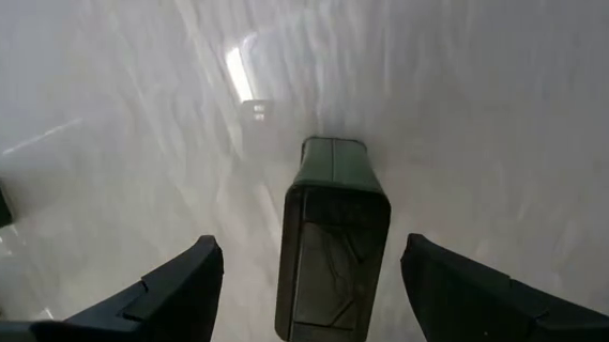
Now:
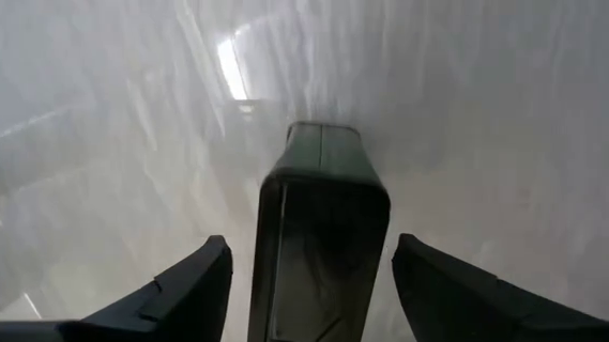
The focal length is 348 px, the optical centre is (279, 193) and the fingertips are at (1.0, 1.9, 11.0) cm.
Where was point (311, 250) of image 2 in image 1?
[327, 246]
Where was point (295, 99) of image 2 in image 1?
[306, 112]
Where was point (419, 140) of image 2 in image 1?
[419, 147]
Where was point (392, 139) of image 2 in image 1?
[395, 144]
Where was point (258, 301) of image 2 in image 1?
[284, 289]
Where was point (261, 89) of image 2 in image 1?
[271, 99]
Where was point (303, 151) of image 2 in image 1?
[318, 164]
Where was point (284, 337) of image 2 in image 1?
[305, 319]
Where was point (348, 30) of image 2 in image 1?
[352, 47]
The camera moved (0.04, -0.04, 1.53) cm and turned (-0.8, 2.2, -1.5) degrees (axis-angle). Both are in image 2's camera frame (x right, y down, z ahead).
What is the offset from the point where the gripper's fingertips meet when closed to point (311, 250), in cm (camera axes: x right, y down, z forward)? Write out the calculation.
Same point in image 1: (327, 246)
Lens distortion: small
Corrected for the turn = (327, 246) rotated by (0.8, -2.2, 1.5) degrees = (312, 242)
Shift in y = 242 − 250 = -8 px, too small to triangulate
Depth ≈ 8.3 cm
Right of the camera = (x − centre x) × depth / focal length = (311 − 279) × 8.3 / 348 = 0.8 cm
Down from the camera = (y − centre y) × depth / focal length = (250 − 193) × 8.3 / 348 = 1.4 cm
Offset = (right, down, depth) − fingertips = (0.8, 1.4, 8.3) − (1.0, 1.9, 11.0) = (-0.2, -0.5, -2.7) cm
Between the fingers? maybe
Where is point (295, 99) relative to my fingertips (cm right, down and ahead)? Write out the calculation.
Same point in image 1: (306, 112)
Lens distortion: small
Corrected for the turn = (306, 112) rotated by (0.8, -2.2, 1.5) degrees = (295, 108)
Shift in y = 108 − 99 = 9 px, too small to triangulate
Depth ≈ 15.2 cm
Right of the camera = (x − centre x) × depth / focal length = (295 − 279) × 15.2 / 348 = 0.7 cm
Down from the camera = (y − centre y) × depth / focal length = (99 − 193) × 15.2 / 348 = -4.1 cm
Offset = (right, down, depth) − fingertips = (0.7, -4.1, 15.2) − (1.0, 1.9, 11.0) = (-0.3, -6.0, 4.2) cm
Between the fingers? no
